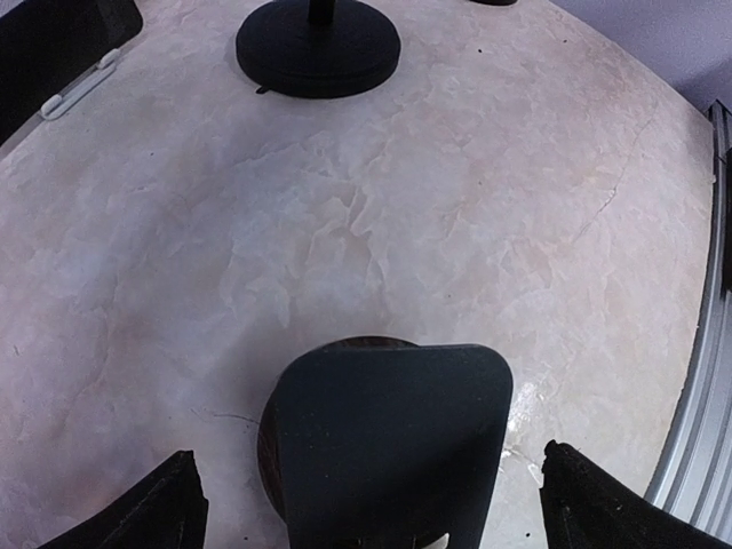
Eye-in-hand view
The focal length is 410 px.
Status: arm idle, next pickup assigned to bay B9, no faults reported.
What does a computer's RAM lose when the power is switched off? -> The data stored in it
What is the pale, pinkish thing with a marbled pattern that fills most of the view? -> It is a marbled surface, like a tabletop.
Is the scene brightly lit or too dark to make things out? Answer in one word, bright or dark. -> Bright
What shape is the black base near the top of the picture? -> The black base is round, like a disc.
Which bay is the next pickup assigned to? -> Bay B9
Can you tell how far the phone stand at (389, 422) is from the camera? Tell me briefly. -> The distance from the camera to the phone stand at (389, 422) is 4.1 in.
